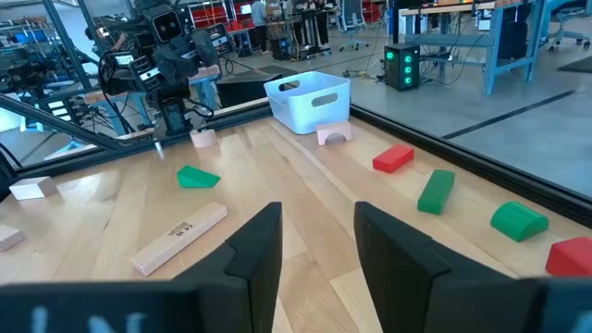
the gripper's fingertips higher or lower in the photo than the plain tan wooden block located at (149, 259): higher
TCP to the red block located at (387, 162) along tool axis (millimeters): 312
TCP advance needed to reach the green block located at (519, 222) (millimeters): 156
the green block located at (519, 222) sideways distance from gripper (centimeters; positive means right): 20.7
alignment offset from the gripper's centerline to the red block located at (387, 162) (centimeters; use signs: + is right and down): [12.2, 9.2]
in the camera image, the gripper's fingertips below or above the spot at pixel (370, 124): below
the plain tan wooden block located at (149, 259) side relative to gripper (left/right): left
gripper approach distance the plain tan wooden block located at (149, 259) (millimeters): 179
